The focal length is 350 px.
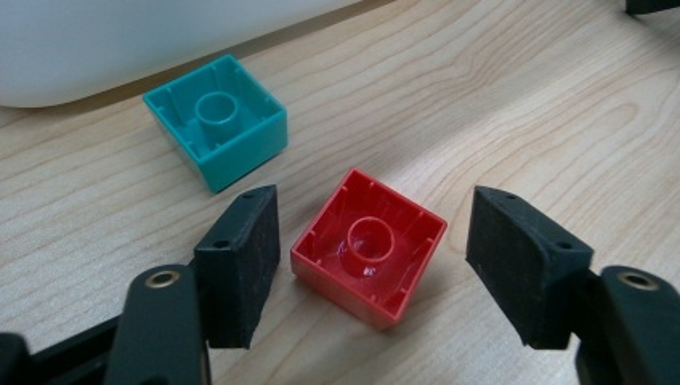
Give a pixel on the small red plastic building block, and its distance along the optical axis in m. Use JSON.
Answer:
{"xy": [369, 246], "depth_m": 0.102}

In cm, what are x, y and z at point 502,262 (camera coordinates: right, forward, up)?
(3.7, 7.9, -1.6)

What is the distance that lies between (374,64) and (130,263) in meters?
0.123

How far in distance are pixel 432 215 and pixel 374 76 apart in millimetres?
80

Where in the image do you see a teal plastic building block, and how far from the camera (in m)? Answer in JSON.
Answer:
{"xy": [218, 119], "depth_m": 0.113}

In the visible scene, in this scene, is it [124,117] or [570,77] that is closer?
[124,117]

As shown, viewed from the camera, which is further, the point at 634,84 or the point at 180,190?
the point at 634,84

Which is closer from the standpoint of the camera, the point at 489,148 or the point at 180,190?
the point at 180,190

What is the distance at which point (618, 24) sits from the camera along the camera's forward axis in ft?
0.633

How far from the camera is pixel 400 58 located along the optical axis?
0.523ft

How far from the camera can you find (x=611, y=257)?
0.124m

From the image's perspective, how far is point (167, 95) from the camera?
10.7 centimetres

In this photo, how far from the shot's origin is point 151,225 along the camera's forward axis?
4.34 inches

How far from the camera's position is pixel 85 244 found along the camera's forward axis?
0.344ft

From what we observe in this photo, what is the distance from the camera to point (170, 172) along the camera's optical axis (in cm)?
11.9

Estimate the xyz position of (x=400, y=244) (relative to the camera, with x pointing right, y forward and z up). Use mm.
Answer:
(19, 106, -16)

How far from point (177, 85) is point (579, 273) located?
11.5 centimetres

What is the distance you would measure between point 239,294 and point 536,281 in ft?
0.185

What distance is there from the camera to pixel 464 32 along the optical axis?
0.569ft
